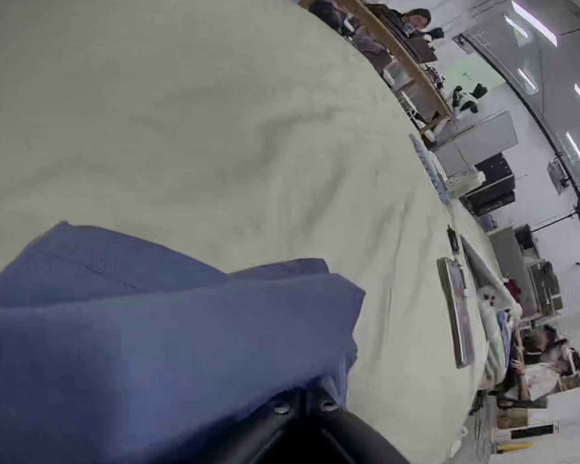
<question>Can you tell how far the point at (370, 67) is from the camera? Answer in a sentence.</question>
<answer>The camera is separated from the point at (370, 67) by 79.1 cm.</answer>
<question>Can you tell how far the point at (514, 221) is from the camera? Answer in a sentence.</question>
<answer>The camera is separated from the point at (514, 221) by 511.8 cm.</answer>
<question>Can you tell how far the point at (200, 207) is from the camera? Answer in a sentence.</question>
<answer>The camera is separated from the point at (200, 207) by 12.0 cm.</answer>
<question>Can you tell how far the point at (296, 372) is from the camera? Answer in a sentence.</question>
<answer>The camera is separated from the point at (296, 372) by 9.7 cm.</answer>
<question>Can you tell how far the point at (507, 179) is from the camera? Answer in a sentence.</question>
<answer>The camera is separated from the point at (507, 179) by 426.3 cm.</answer>
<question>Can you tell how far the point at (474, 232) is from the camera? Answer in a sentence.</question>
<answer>The camera is separated from the point at (474, 232) by 162.7 cm.</answer>
